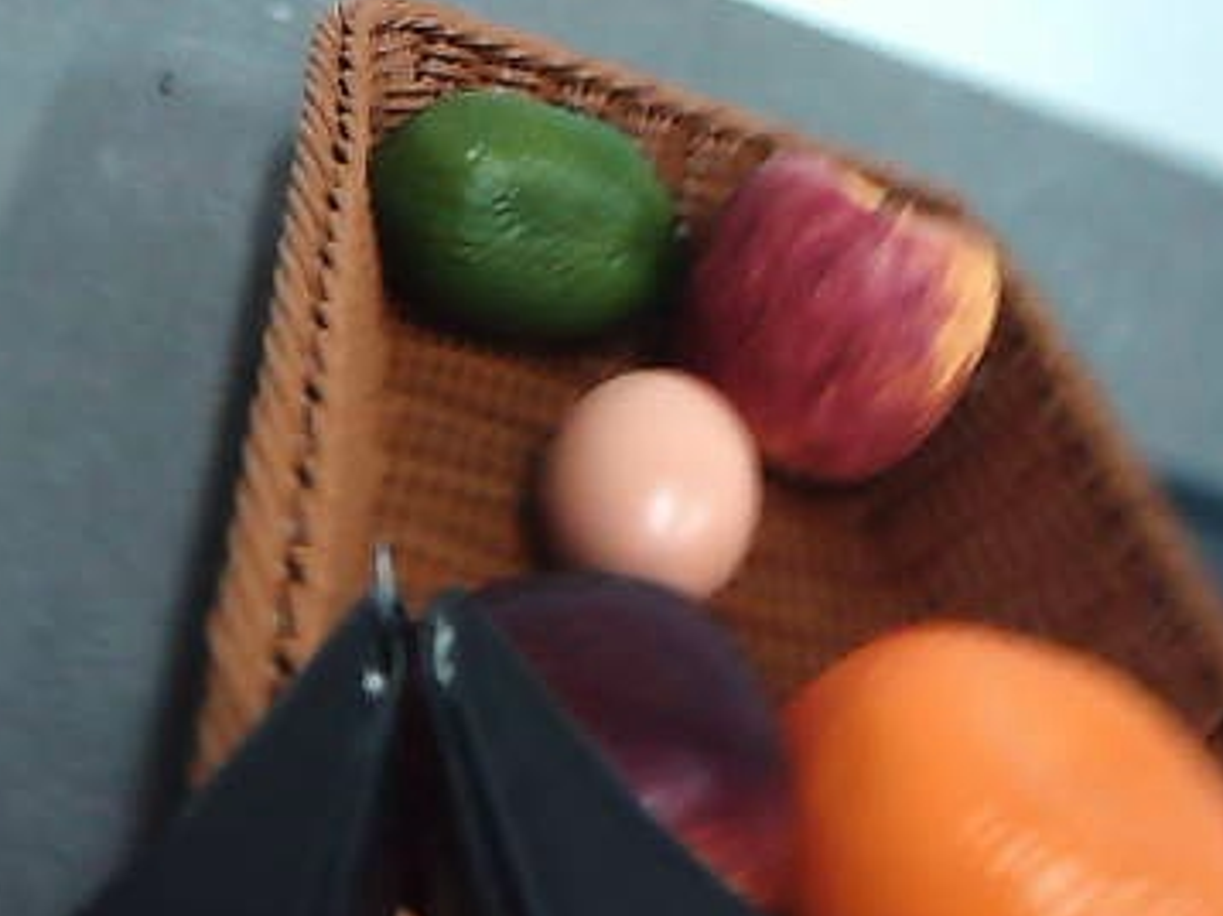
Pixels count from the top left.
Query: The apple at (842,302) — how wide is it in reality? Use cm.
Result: 6.8
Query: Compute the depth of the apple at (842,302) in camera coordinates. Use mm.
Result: 350
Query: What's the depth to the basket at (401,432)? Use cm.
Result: 34.5
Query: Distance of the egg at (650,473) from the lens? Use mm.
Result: 302
